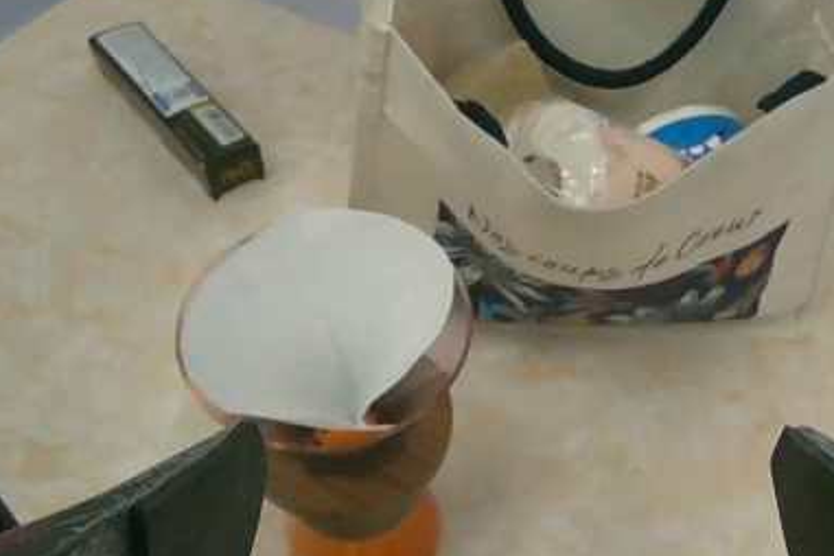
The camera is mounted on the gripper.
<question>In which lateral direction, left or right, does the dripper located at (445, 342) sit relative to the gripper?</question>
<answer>Looks like left.</answer>
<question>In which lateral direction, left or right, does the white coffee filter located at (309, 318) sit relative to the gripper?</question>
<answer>Looks like left.</answer>
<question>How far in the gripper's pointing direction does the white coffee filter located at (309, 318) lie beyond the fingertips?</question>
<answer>Roughly 158 millimetres.</answer>
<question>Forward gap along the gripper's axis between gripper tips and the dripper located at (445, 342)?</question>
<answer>Estimated 127 millimetres.</answer>
